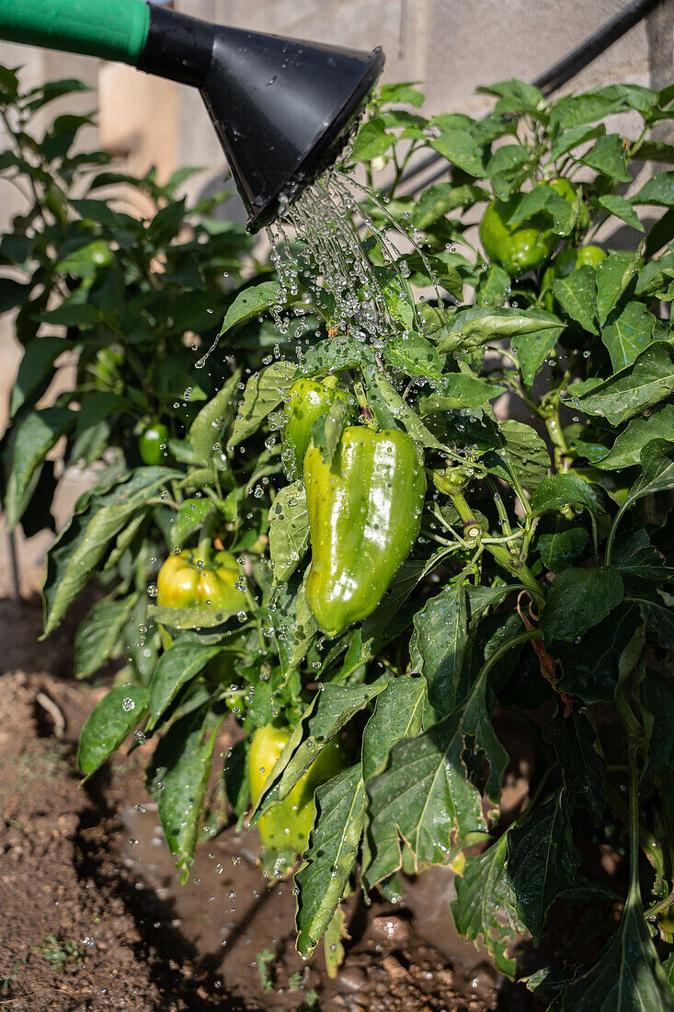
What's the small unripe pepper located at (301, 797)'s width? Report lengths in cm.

6.9

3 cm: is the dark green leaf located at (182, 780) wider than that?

yes

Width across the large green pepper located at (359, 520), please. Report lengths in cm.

6.2

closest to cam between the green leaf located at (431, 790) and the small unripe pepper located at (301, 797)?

green leaf

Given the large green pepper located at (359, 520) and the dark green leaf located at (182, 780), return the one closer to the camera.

large green pepper

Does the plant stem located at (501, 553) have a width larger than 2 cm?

no

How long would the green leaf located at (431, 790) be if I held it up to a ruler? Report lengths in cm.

12.4

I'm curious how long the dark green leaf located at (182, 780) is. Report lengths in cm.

12.4

